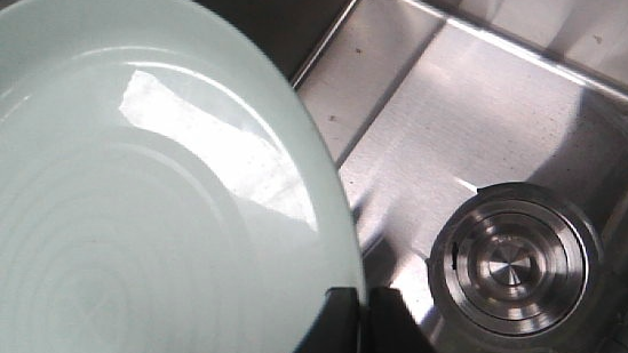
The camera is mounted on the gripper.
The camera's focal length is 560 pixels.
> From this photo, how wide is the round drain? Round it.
For the round drain, the width is 4 inches.
